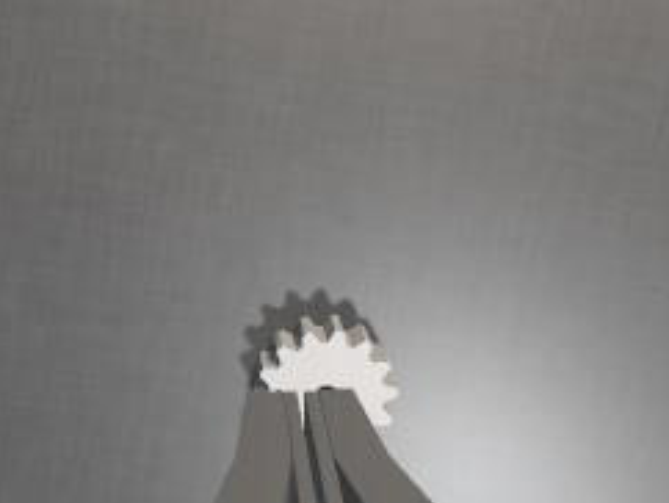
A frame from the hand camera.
**Question:** At what distance from the camera does pixel <4, 377> appear?
**Answer:** 24.6 cm

**Question:** From this vantage point, how far off is pixel <92, 183>?
**Answer:** 23.0 cm

**Question:** If you measured straight from pixel <579, 64> to the gear at <330, 363> with a ruler, what would you get?
**Answer:** 12.3 cm

**Question:** How far from the camera would you say the gear at <330, 363> is?
**Answer:** 24.5 cm

**Question:** What's the depth to pixel <250, 98>?
**Answer:** 22.9 cm

**Question:** Is pixel <617, 142> out past 20 cm from the camera? Reply YES or NO.
**Answer:** YES

**Question:** Along the viewing direction, how far away is pixel <31, 368>?
**Answer:** 24.6 cm

**Question:** How far does the camera sit from pixel <579, 64>?
**Answer:** 24.0 cm

